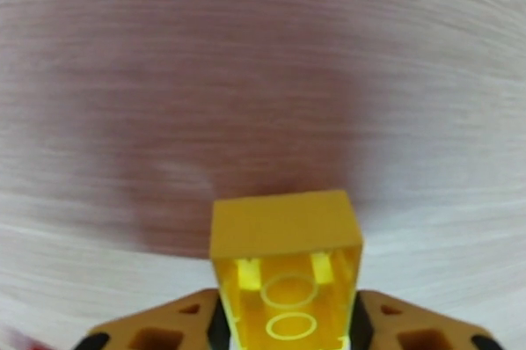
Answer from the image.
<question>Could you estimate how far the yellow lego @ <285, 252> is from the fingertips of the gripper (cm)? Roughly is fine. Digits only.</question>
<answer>3</answer>
